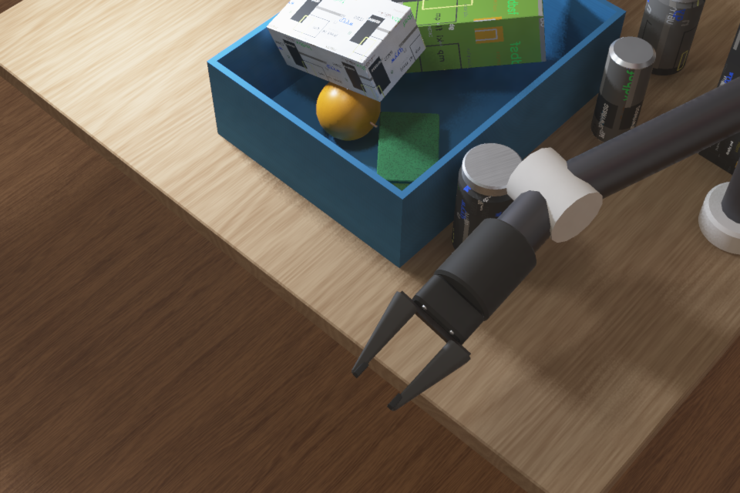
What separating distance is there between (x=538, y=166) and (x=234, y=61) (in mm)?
405

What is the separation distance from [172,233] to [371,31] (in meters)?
1.120

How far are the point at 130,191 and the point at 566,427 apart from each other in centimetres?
142.0

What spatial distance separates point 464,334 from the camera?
3.292 feet

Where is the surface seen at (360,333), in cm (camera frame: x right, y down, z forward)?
(-1.0, 9.3, 116.1)

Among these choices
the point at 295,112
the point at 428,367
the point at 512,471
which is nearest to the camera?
the point at 428,367

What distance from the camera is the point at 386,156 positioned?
1.265 m

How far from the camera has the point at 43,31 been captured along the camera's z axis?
4.743 feet

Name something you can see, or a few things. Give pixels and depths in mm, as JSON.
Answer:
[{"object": "sponge", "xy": [407, 145], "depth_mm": 1275}, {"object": "box", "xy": [349, 41], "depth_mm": 1203}]

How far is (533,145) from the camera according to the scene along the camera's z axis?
4.307ft

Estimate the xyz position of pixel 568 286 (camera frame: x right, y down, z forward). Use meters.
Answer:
(0.219, 0.044, 1.199)

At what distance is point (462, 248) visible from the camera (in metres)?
1.028

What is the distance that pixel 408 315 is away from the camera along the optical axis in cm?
100.4

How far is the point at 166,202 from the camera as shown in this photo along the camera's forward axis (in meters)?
1.291

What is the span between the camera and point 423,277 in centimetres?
120.5

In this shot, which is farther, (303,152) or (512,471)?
(303,152)

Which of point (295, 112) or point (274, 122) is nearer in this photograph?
point (274, 122)

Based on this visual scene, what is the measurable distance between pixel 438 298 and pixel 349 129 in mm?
339
